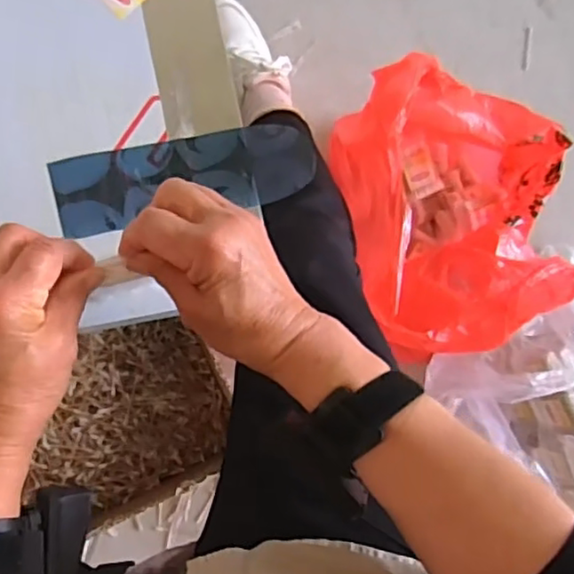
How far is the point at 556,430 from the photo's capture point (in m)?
0.85

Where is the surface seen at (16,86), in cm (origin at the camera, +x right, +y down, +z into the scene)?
(-19.9, -14.7, 46.0)

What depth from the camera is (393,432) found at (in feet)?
1.07

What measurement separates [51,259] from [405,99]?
521 mm

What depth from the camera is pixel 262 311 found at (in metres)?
0.34

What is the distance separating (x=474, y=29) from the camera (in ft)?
3.49

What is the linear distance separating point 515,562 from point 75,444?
2.123ft

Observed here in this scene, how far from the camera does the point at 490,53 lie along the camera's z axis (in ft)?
3.47

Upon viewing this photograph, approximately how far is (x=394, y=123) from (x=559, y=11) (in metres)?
0.54

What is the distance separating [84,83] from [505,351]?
0.67m

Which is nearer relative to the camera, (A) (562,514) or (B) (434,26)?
(A) (562,514)

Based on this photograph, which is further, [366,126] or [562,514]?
[366,126]

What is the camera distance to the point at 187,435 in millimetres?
835

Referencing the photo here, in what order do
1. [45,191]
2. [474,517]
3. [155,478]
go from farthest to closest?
[155,478] → [45,191] → [474,517]

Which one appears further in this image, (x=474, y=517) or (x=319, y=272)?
(x=319, y=272)

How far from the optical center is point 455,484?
0.30 meters

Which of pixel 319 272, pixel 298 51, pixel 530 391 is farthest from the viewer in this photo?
pixel 298 51

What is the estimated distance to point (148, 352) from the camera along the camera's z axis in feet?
2.74

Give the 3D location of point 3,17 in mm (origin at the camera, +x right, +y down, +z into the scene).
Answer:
(-210, -199, 465)

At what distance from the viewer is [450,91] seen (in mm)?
817

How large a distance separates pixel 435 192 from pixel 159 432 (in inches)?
19.88

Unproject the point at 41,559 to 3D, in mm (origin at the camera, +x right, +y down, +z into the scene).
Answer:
(-134, 149, 328)

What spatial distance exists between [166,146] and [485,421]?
0.51 m
